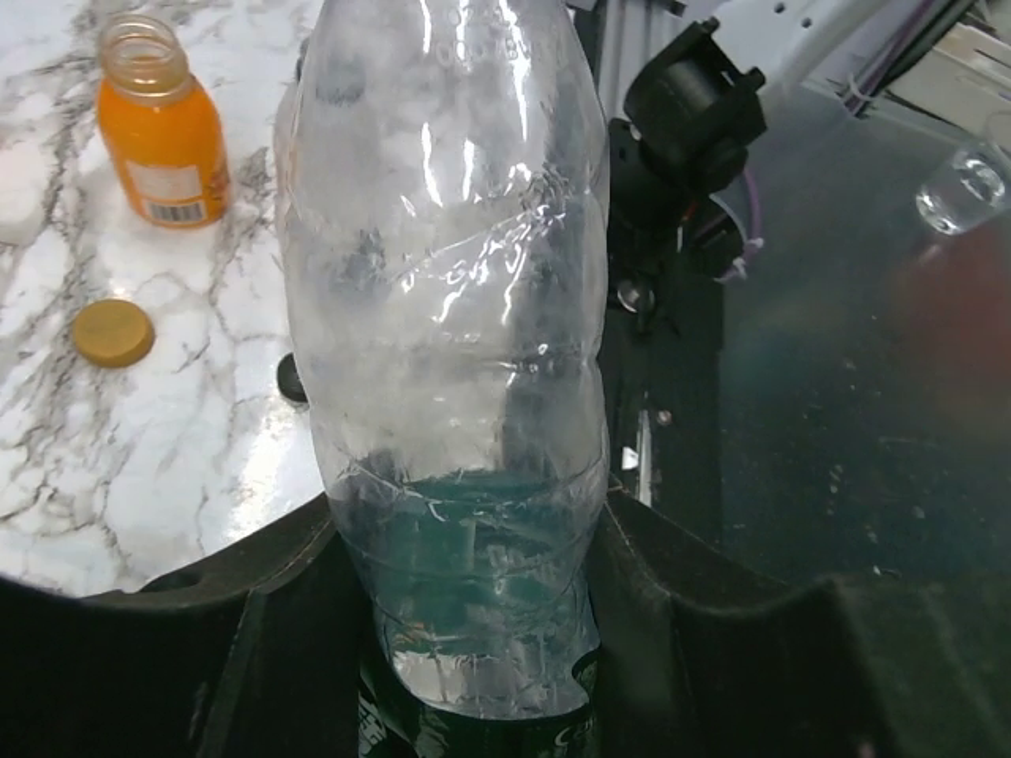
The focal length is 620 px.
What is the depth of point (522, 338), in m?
0.080
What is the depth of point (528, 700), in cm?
9.1
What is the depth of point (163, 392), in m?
0.352
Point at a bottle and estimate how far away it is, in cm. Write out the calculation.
Position in the image: (160, 125)
Edge pixels: (104, 142), (210, 101)
Size in pixels = √((210 − 104)² + (142 − 101)²) = 114 px
True size ≈ 6.2 cm
Depth = focal length × true size / size in pixels = 620 × 6.2 / 114 = 33.7 cm
